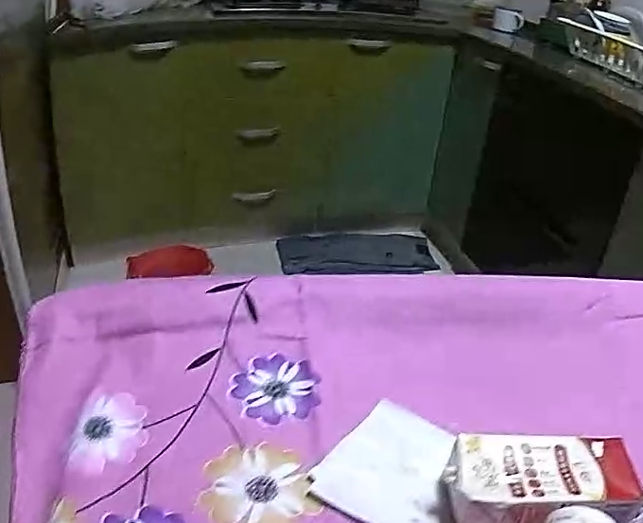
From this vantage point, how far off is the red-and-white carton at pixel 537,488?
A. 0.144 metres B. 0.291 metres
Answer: B.
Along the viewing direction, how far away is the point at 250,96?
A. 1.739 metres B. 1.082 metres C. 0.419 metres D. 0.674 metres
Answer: A.
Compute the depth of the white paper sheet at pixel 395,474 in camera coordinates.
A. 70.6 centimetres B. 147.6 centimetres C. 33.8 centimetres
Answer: C.
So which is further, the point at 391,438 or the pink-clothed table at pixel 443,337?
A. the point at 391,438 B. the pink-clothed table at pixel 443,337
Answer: B.
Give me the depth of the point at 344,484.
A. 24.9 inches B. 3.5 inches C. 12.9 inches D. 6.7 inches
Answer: C.
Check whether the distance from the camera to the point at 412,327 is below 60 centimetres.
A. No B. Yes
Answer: B.
